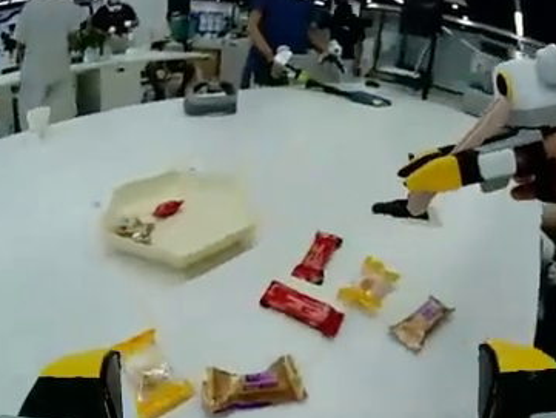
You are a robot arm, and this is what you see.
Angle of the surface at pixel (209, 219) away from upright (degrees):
85 degrees
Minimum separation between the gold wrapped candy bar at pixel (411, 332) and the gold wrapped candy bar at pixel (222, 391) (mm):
113 mm
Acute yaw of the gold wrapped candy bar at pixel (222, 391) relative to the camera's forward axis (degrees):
72 degrees
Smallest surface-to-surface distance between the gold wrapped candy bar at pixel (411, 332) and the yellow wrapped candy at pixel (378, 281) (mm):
31 mm
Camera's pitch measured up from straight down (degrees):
59 degrees
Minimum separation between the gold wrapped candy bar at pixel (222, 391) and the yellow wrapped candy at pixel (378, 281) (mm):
112 mm
